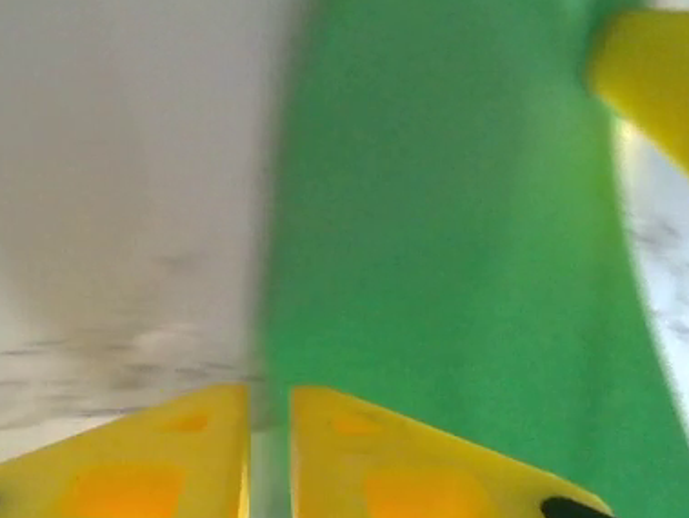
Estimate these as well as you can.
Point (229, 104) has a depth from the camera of 9 centimeters.
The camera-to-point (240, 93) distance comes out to 9 centimeters.
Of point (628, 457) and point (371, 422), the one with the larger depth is point (628, 457).
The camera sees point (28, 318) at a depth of 8 centimeters.
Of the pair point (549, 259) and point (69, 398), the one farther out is point (549, 259).
